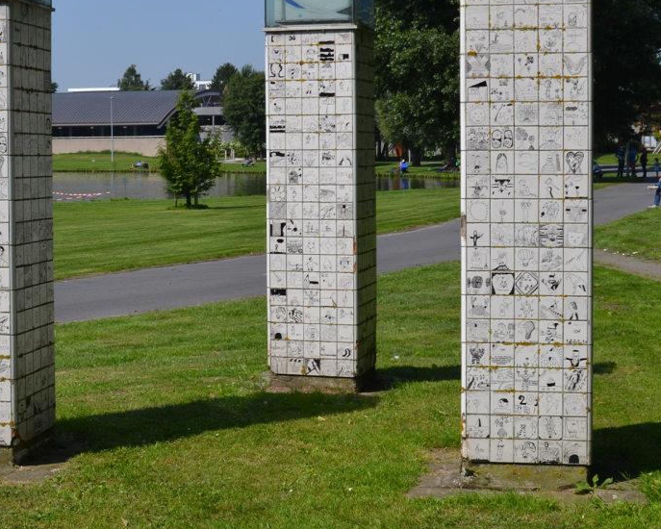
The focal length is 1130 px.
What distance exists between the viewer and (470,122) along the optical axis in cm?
617

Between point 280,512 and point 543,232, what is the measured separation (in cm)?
205

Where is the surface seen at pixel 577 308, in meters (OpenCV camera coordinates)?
(1.33, 0.23, 6.17)

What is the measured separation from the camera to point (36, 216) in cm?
683

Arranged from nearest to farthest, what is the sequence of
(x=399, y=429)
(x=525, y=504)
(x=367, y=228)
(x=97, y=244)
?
(x=525, y=504), (x=399, y=429), (x=367, y=228), (x=97, y=244)

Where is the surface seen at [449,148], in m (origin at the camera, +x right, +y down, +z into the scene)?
(5.02, -4.90, 47.48)

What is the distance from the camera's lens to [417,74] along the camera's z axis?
4134 centimetres

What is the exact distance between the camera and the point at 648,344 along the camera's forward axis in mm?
11188

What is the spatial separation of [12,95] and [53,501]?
91.6 inches

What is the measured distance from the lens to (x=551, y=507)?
5.99 meters

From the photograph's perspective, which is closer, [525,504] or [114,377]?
[525,504]

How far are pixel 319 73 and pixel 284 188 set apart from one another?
96cm

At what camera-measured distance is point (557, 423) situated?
629cm

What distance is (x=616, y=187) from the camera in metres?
43.6

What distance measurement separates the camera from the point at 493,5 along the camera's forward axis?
20.1 feet

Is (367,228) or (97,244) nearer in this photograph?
(367,228)

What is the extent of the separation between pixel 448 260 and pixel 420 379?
33.7ft

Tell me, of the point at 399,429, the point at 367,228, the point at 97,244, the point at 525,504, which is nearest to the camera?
the point at 525,504

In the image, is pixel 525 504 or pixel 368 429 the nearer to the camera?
pixel 525 504

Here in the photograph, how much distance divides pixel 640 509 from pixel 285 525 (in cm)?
183

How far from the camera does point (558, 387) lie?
6257 millimetres

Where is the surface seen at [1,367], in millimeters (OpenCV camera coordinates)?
(-1944, 611, 6606)

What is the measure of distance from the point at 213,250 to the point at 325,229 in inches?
544
